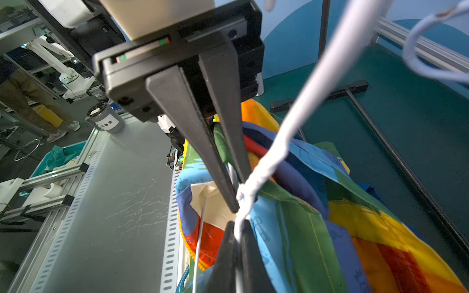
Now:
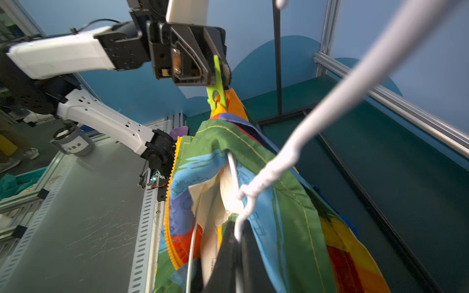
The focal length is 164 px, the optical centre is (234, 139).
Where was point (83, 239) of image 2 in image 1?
[120, 212]
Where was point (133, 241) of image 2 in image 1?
[165, 219]
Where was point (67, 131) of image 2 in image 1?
[99, 109]
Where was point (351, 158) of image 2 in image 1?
[409, 149]
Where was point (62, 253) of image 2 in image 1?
[104, 223]
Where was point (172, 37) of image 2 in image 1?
moved
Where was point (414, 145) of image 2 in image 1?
out of view
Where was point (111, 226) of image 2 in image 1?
[144, 203]
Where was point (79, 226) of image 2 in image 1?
[116, 200]
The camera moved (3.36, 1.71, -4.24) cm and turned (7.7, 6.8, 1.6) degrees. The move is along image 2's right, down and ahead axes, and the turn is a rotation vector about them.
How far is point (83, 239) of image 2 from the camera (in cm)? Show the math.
In image 1: (120, 212)
Lens distortion: small, but non-square pixels can throw off triangulation
Depth by eye ≈ 47.2 cm
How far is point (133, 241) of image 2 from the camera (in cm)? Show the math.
In image 1: (165, 219)
Lens distortion: small, but non-square pixels can throw off triangulation
Depth by eye ≈ 44.4 cm
